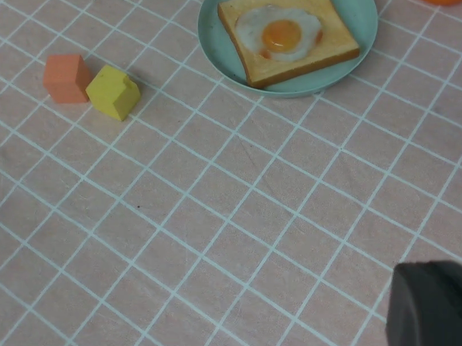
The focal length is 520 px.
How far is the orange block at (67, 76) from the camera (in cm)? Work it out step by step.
Real size ≈ 5.0 cm
Edge pixels: (67, 54), (67, 103)
Apparent size = 103 − 54 = 49 px
Depth = focal length × real size / apparent size = 520 × 5.0 / 49 = 53.1 cm
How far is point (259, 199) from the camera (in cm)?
48.0
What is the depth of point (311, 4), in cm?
55.2
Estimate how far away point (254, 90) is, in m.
0.515
